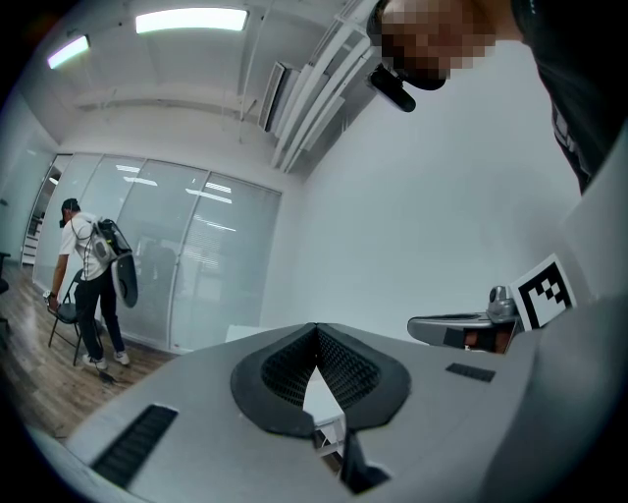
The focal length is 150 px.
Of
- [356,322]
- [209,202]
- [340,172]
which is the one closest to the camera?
[356,322]

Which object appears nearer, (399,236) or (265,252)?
(399,236)

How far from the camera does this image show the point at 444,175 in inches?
17.55

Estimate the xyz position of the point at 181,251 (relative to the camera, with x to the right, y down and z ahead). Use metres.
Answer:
(-1.582, 0.010, 1.406)

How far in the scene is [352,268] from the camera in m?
0.87

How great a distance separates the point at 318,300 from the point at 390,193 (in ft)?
2.95

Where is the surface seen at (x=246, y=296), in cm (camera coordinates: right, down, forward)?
(-84.2, 55.9, 170.2)

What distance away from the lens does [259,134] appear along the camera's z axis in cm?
204.1

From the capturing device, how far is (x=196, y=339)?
52.53 inches

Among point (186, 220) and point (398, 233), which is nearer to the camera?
point (398, 233)

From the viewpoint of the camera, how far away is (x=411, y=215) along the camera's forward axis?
1.901 feet

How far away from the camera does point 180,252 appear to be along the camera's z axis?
139.7 centimetres

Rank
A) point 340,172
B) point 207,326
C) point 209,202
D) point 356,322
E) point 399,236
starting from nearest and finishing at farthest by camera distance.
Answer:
point 399,236 < point 356,322 < point 340,172 < point 207,326 < point 209,202

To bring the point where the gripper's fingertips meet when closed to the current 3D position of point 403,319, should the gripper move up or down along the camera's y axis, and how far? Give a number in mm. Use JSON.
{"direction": "down", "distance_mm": 223}

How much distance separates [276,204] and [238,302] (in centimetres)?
140.1

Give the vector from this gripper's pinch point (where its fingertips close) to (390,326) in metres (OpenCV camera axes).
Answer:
(0.316, 0.272, 0.448)

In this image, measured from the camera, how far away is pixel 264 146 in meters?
2.06

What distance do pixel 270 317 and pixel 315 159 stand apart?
8.622 ft

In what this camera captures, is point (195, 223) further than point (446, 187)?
Yes

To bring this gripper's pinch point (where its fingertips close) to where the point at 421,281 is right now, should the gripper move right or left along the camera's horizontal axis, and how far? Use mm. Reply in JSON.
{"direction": "right", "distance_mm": 400}

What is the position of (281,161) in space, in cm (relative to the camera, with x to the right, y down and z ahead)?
(-52.6, -140.5, 208.8)

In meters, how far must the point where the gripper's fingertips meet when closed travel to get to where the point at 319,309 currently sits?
1.06

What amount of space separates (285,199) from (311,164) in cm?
93.3

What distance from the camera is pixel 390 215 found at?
690mm

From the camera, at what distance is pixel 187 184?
150.2 cm

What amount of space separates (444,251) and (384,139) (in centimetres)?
82.7

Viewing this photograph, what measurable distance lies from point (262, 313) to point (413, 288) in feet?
5.66
